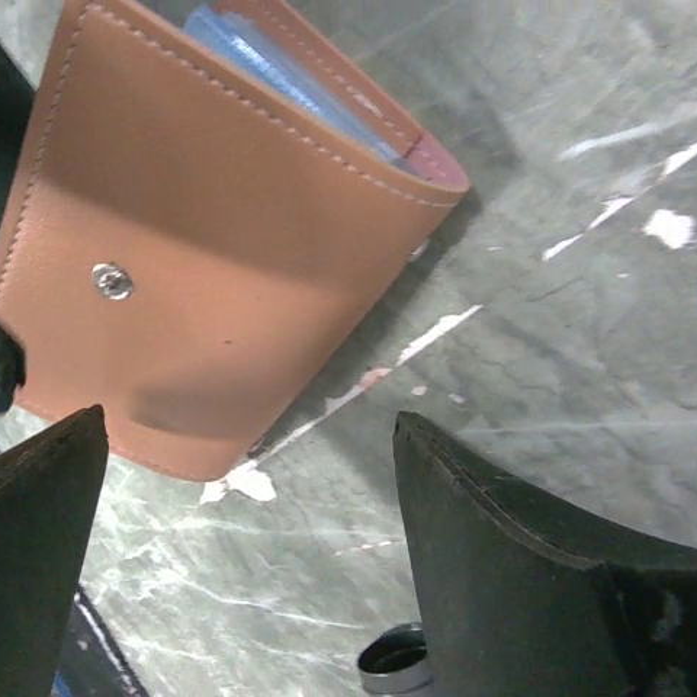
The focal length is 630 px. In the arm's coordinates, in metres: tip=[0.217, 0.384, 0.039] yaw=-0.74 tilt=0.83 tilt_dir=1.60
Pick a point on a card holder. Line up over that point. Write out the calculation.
Card holder: pixel (215, 228)
Spot straight below the gripper: (272, 411)
Error right in the picture ≈ 0.003 m
Error up in the picture ≈ 0.047 m
Picture right, in the arm's axes = (cos(yaw), sin(yaw)) = (cos(-0.74), sin(-0.74)) = (0.738, -0.674)
Picture up, in the arm's axes = (-sin(yaw), cos(yaw)) = (0.674, 0.738)
Move = error right × picture right + error up × picture up = 0.003 × (0.738, -0.674) + 0.047 × (0.674, 0.738) = (0.034, 0.033) m
New position = tip + move = (0.217, 0.384) + (0.034, 0.033) = (0.251, 0.417) m
Distance to move = √(0.034² + 0.033²) = 0.047 m
Lined up before moving (within 0.02 m)? 0.047 ≥ 0.02, so no
